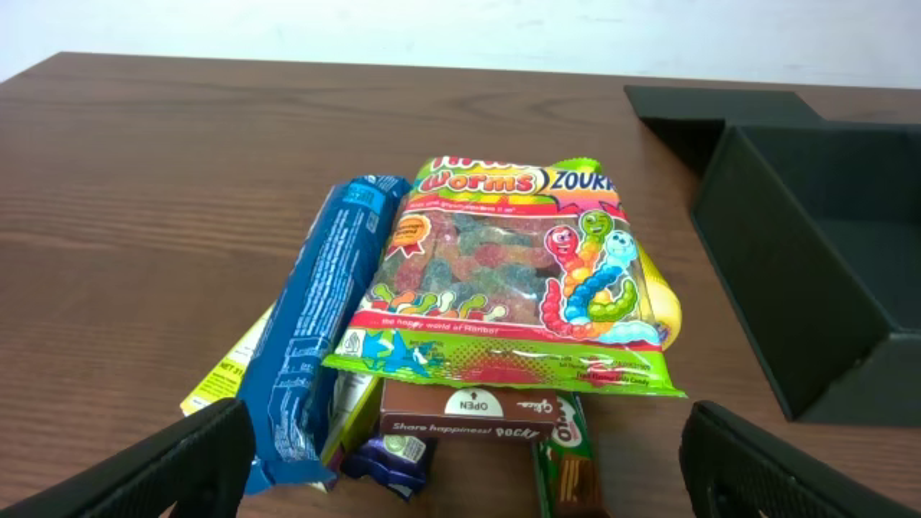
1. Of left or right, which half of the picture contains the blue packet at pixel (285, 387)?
left
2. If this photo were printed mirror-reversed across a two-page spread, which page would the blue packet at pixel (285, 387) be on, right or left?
right
